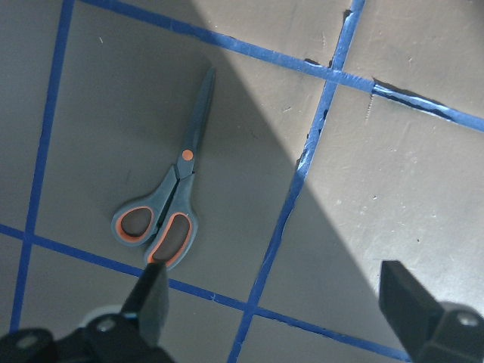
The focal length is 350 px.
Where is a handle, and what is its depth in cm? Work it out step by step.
Pixel: (174, 240)
Edge pixels: (167, 216), (197, 231)
Apparent size = √((197 − 167)² + (231 − 216)²) = 34 px
Real size ≈ 3.1 cm
Distance from the camera = focal length × real size / apparent size = 350 × 3.1 / 34 = 31.9 cm
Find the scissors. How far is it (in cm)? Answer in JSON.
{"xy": [160, 218], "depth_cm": 33.5}
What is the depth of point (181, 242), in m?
0.341
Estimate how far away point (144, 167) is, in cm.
33.1
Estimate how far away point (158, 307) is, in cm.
13.1
